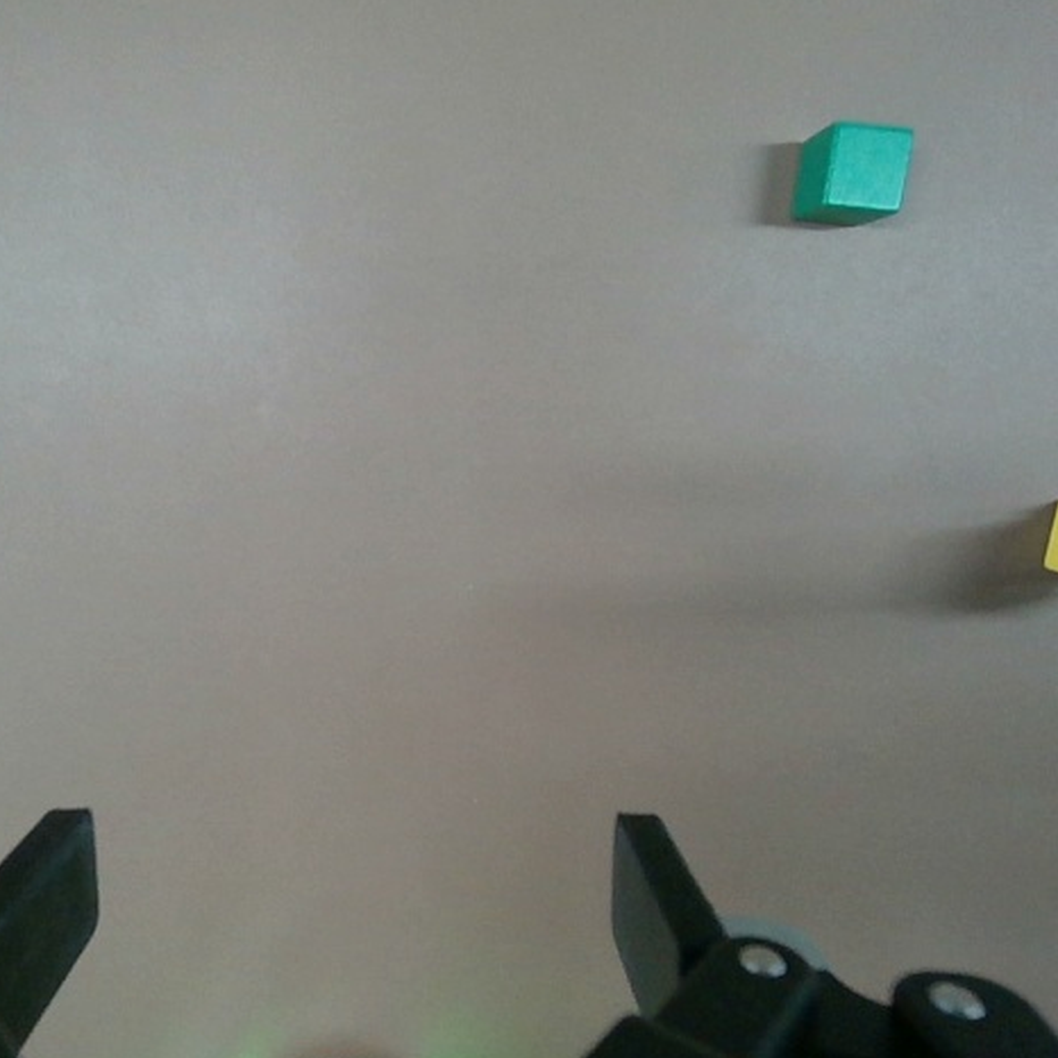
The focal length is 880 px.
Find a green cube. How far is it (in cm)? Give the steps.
Location: (854, 164)
Edges: (799, 168), (905, 179)
Size in the image = √((905 - 799)² + (179 - 168)²) = 107 px
True size ≈ 6.3 cm
Depth = focal length · true size / size in the image = 880 · 6.3 / 107 = 51.8 cm
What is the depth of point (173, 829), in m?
0.67
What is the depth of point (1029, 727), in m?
0.65
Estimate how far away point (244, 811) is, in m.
0.67
